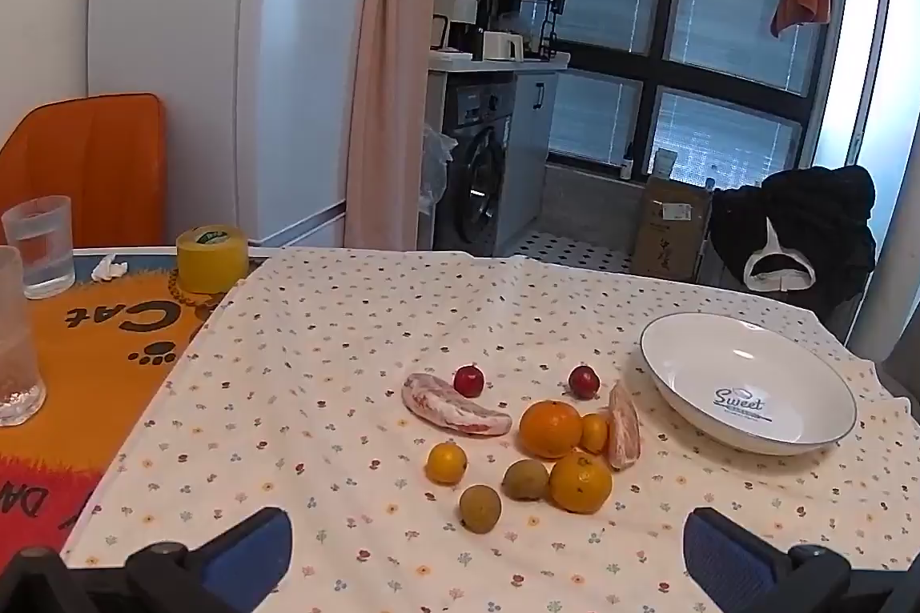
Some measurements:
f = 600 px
Input: What's the actual width across the small smooth orange fruit at 552,423?
Output: approximately 1.7 inches
Input: How far away does the white plate sit from the point where this was shot?
Output: approximately 21.1 inches
